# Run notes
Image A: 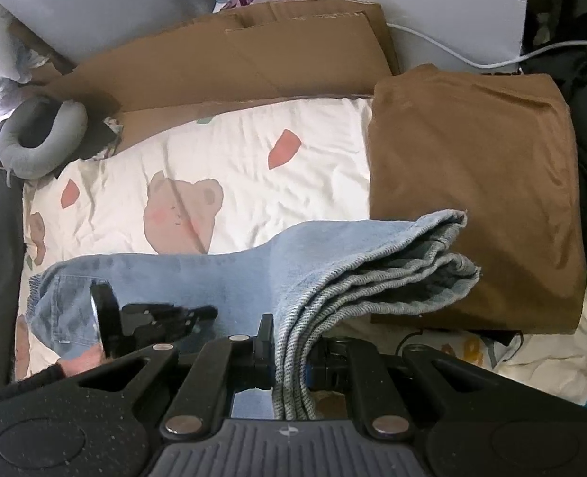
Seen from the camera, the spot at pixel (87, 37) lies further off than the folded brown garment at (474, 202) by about 258 mm.
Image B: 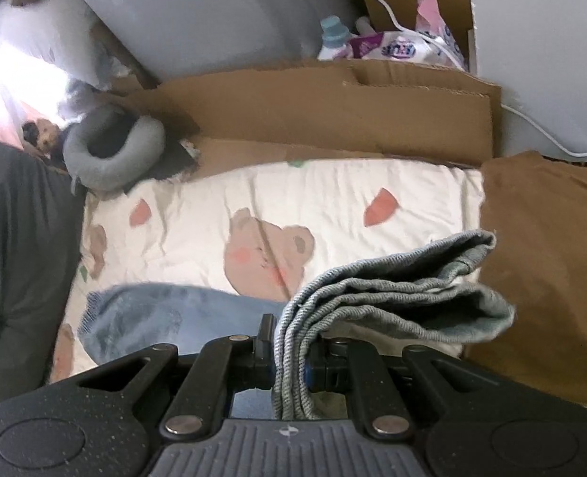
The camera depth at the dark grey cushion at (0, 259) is 694 mm.
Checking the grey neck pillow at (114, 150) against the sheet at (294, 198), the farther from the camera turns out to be the grey neck pillow.
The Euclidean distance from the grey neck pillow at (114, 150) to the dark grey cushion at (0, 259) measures 451 mm.
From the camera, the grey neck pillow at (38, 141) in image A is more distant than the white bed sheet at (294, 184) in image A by 206 mm.
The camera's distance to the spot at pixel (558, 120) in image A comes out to 325 mm.
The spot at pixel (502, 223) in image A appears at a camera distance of 346 mm.
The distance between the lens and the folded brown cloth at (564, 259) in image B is 349 mm.
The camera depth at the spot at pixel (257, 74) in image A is 606 mm.
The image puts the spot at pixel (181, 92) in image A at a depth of 736 mm.
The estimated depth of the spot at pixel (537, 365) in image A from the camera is 351 mm.
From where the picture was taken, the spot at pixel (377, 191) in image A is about 390 mm away.
